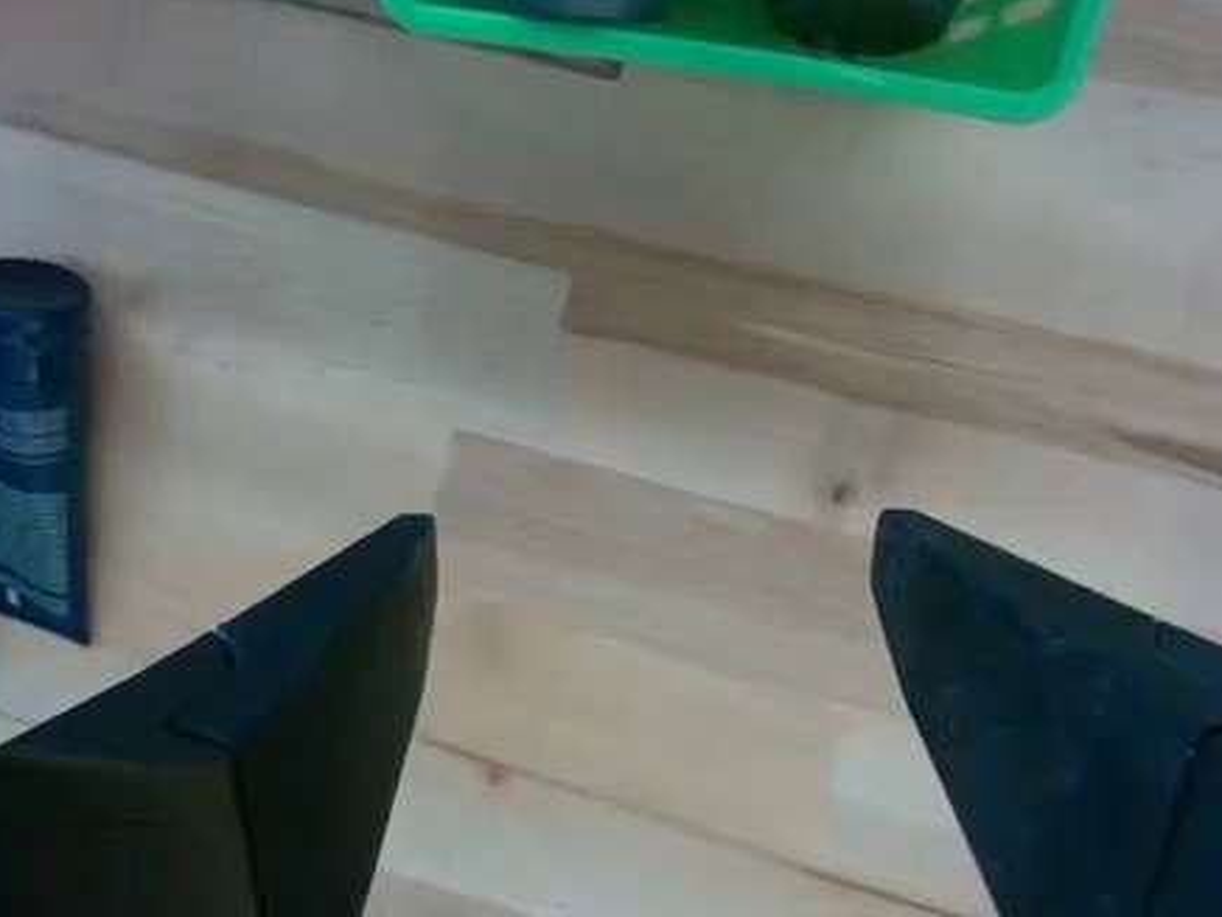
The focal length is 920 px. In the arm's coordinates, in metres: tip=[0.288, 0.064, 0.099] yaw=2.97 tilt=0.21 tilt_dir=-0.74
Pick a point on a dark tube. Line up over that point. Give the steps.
Dark tube: pixel (15, 447)
Going straight down, the gripper lands at: (719, 372)
Offset right in the picture ≈ -0.166 m
Offset up in the picture ≈ -0.019 m
Picture right, in the arm's axes = (cos(yaw), sin(yaw)) = (cos(2.97), sin(2.97)) = (-0.985, 0.171)
Picture up, in the arm's axes = (-sin(yaw), cos(yaw)) = (-0.171, -0.985)
Move = offset right × picture right + offset up × picture up = -0.166 × (-0.985, 0.171) + (-0.019) × (-0.171, -0.985) = (0.167, -0.010) m
Goal = tip + move = (0.288, 0.064) + (0.167, -0.010) = (0.455, 0.054) m
Distance to move = √(0.167² + (-0.010)²) = 0.167 m
Lined up before the move (within 0.02 m)? 0.167 ≥ 0.02, so no
